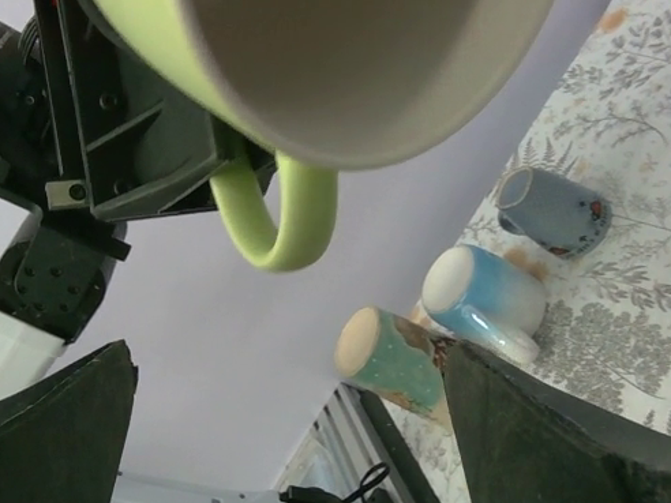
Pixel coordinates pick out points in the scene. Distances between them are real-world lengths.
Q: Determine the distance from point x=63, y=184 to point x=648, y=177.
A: 0.51 m
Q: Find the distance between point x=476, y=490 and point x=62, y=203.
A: 0.16 m
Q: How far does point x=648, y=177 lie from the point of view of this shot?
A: 0.55 m
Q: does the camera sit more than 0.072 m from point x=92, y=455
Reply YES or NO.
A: YES
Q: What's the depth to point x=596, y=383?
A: 0.49 m
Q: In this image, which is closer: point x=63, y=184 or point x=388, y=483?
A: point x=63, y=184
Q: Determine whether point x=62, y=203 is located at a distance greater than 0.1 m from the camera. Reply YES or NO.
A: YES
